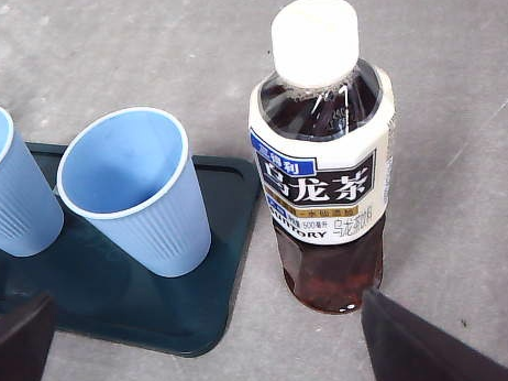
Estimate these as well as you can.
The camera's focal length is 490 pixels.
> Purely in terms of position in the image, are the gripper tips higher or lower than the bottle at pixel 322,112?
lower
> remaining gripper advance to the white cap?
about 0.08 m
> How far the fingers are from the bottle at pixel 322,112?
about 0.10 m
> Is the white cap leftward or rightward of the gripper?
right
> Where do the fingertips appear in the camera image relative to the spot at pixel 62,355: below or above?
above
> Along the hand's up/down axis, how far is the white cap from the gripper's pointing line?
up 0.06 m
